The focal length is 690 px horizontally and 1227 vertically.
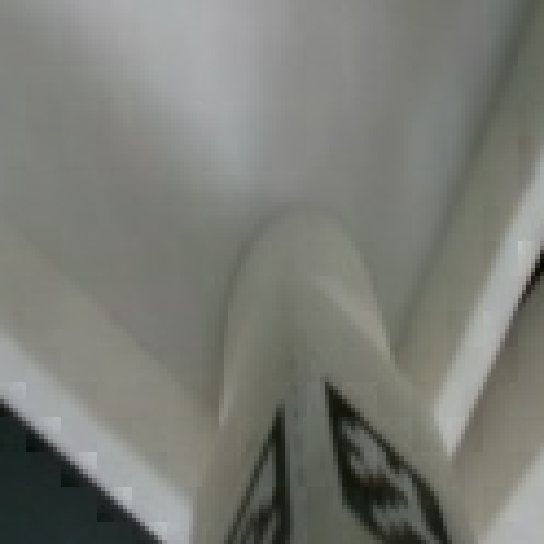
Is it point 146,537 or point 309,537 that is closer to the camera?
point 309,537

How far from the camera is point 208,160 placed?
148mm

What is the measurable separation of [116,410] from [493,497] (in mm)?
74

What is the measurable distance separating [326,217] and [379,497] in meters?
0.068

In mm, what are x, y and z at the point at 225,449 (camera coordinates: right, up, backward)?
(-8, -17, -116)

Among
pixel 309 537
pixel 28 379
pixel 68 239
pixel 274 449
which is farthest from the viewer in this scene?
pixel 68 239

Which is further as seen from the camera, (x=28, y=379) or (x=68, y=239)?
(x=68, y=239)

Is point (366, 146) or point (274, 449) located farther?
point (366, 146)

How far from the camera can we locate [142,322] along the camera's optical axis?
154 millimetres

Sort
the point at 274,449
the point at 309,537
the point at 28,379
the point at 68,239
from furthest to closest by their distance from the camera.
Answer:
the point at 68,239 → the point at 28,379 → the point at 274,449 → the point at 309,537

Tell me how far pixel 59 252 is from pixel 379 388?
0.244 feet

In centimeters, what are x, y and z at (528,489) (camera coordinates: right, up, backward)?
(5.0, -2.4, -13.0)

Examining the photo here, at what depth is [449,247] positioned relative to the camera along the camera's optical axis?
147 millimetres

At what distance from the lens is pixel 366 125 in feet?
0.480

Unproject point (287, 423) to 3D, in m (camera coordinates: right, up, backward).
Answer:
(0.002, -0.011, -0.092)

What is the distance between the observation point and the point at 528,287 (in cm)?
15.4

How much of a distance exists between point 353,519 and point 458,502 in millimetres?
34

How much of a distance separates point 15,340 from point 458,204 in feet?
0.293

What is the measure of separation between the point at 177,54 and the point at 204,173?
15 mm

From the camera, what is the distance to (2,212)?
149 mm

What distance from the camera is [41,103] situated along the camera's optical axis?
0.146 metres

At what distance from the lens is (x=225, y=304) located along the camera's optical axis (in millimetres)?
153

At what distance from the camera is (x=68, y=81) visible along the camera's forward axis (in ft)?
0.475
